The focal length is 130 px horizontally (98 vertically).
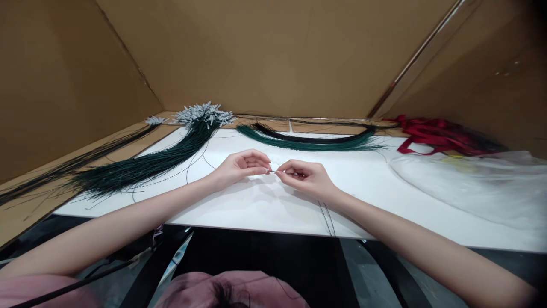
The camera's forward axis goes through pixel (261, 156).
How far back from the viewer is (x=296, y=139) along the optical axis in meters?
0.450

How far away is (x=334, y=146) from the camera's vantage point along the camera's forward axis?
42.0 centimetres

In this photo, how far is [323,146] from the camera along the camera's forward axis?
1.377 feet

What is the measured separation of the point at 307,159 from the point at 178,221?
0.328 metres

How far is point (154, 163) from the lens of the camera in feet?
0.995

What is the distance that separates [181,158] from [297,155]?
1.015 ft

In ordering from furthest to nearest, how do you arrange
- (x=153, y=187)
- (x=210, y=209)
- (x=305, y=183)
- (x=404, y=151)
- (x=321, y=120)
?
(x=321, y=120) → (x=404, y=151) → (x=153, y=187) → (x=210, y=209) → (x=305, y=183)

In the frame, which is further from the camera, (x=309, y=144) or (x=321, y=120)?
(x=321, y=120)

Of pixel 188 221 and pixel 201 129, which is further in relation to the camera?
pixel 201 129

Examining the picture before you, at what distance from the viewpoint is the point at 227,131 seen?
1.633ft

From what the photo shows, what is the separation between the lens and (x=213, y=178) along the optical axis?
22.8 centimetres

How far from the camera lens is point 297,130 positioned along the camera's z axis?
0.510 metres

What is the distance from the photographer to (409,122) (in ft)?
1.742

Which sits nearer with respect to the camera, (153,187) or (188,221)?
(188,221)

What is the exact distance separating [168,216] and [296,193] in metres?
0.227

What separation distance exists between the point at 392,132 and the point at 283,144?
1.423 feet

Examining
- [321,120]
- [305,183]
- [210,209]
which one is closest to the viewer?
[305,183]

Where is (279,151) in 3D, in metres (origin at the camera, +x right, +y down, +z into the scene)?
(0.054, -0.021, 0.394)

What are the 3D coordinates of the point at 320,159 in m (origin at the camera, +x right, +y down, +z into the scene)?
(0.161, 0.010, 0.366)

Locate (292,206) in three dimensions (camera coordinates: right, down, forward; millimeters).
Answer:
(59, 123, 252)

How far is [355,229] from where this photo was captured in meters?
0.220

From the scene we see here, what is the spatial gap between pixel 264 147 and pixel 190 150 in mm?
212

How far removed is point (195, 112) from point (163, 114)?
240 millimetres
